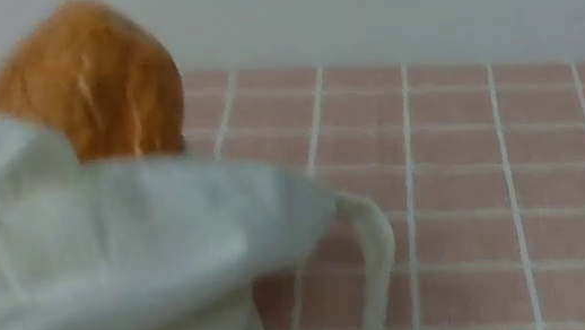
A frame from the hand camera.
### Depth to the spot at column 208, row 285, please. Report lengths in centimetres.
Somewhere near 29.8 cm.

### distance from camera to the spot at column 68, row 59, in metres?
It's roughly 0.356 m from the lens.

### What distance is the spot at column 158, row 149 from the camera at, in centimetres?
The depth is 36.2 cm.

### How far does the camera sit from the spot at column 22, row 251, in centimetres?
Depth: 27.3 cm.

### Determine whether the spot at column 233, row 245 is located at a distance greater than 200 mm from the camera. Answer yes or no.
yes

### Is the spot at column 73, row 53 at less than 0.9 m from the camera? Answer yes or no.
yes

